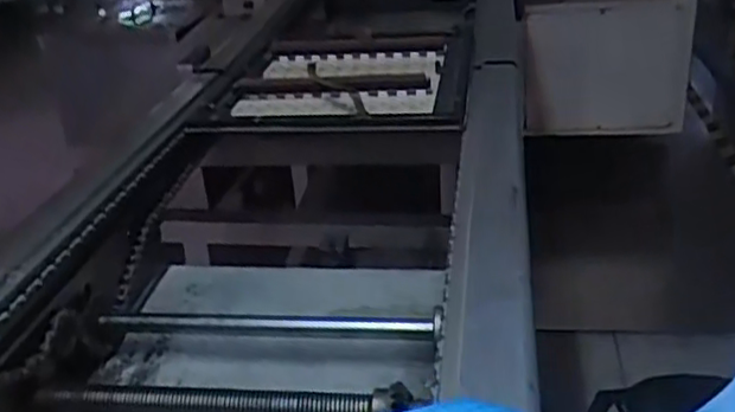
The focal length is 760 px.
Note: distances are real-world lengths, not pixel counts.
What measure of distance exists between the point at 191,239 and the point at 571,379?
84.5 cm

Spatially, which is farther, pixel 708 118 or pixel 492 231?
pixel 708 118

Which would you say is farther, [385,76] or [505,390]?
[385,76]

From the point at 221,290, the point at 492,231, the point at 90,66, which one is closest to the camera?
the point at 492,231

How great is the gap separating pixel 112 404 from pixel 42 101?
156.3cm

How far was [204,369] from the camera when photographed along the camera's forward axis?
0.579 metres

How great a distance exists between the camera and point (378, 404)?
1.553ft

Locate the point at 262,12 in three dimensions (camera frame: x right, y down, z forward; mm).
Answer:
(-180, -332, 1306)

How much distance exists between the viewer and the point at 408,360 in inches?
22.05

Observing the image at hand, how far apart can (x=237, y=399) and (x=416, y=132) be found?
0.307 m

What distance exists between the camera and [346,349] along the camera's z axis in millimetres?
562

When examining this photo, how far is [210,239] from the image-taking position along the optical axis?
1109mm

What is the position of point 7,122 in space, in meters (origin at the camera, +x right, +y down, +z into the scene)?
(-0.909, -0.211, 1.924)

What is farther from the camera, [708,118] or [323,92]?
[708,118]

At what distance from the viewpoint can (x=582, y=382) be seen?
1.527 meters

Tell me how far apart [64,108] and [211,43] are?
96.0 centimetres

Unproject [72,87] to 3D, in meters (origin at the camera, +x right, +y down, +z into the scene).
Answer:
(-0.708, -0.287, 1.832)

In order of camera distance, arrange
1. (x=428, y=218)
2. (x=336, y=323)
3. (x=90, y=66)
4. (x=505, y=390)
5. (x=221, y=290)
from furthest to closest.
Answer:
1. (x=90, y=66)
2. (x=428, y=218)
3. (x=221, y=290)
4. (x=336, y=323)
5. (x=505, y=390)

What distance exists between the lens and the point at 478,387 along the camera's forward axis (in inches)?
14.63

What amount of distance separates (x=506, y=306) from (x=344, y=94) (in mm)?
361

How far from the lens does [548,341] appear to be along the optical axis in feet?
5.031

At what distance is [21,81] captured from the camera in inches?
72.31

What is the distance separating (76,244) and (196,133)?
0.184 meters
